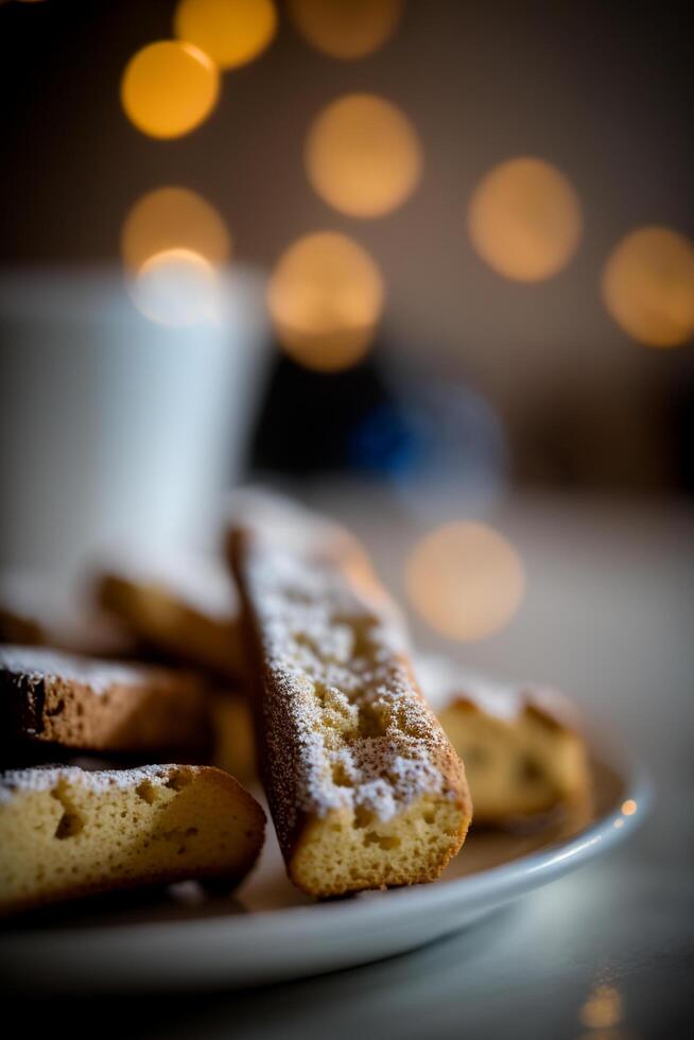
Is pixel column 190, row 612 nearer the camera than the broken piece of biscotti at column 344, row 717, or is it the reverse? broken piece of biscotti at column 344, row 717
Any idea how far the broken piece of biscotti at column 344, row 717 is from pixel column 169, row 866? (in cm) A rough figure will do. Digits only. 3
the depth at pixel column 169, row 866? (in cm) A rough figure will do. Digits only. 16
